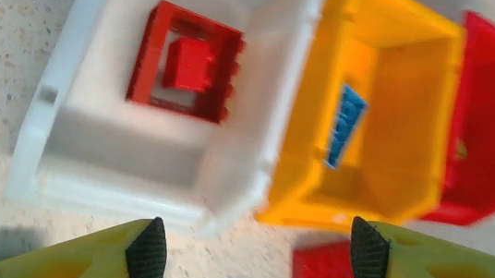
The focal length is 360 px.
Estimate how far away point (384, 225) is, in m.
0.082
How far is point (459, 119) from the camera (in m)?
0.277
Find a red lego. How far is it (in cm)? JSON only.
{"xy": [322, 268], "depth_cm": 29.0}
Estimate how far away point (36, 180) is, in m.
0.174
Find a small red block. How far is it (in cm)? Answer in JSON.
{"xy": [189, 60], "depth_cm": 22.2}
